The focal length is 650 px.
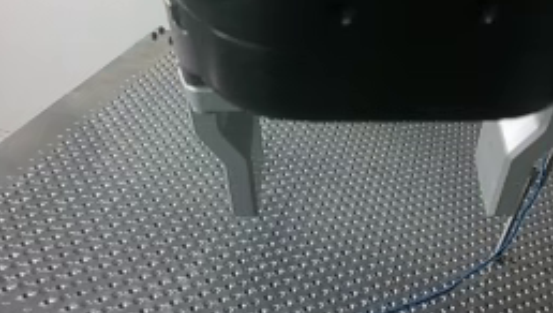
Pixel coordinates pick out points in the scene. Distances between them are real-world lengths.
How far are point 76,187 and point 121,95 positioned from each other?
0.23m

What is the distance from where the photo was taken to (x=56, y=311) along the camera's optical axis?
0.58m

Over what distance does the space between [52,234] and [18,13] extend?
129.8cm

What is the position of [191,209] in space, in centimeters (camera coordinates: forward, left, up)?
(73.2, 9.4, -5.9)

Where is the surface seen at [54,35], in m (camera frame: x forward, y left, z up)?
(1.793, 0.586, 0.320)

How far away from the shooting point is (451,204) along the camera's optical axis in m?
0.82

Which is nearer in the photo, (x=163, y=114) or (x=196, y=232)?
(x=196, y=232)

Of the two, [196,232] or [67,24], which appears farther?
[67,24]

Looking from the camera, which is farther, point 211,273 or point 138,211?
point 138,211

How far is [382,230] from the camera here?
750 millimetres

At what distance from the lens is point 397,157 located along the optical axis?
90.2cm

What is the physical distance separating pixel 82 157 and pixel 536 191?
57.4 cm

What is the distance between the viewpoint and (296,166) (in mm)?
842

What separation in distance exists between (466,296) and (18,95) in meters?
1.60

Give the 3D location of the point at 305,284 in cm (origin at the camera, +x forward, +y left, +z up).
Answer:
(65.3, -2.9, -12.9)

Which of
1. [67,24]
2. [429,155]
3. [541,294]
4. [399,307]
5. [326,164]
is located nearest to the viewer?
[399,307]

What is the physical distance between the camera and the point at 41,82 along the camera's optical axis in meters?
1.89

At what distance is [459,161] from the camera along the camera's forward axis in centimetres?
91.6

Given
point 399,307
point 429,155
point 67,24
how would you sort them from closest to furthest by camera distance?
point 399,307 → point 429,155 → point 67,24

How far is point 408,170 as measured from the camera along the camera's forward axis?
0.88 m

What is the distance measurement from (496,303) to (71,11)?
1.41 metres

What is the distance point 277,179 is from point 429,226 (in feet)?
0.64

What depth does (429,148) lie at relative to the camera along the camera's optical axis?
0.94m
